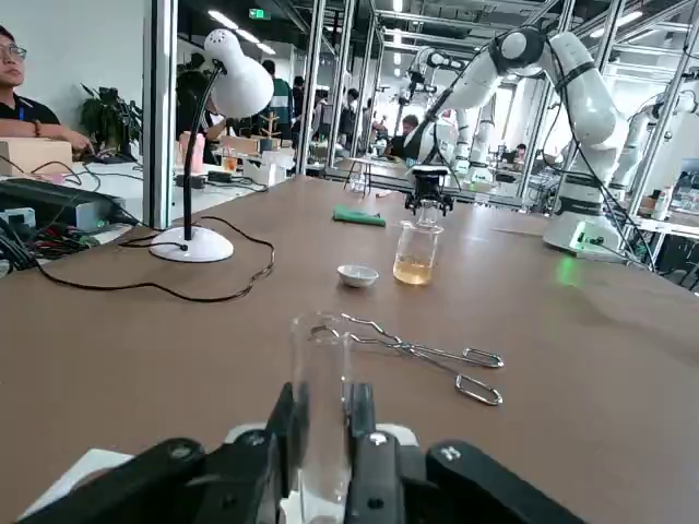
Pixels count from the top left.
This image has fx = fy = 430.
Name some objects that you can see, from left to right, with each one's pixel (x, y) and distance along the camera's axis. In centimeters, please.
1. cardboard box: [27, 154]; 110.8 cm
2. white desk lamp: [240, 86]; 70.6 cm
3. green cloth: [341, 213]; 118.8 cm
4. small white bowl: [351, 275]; 66.5 cm
5. metal crucible tongs: [470, 356]; 51.3 cm

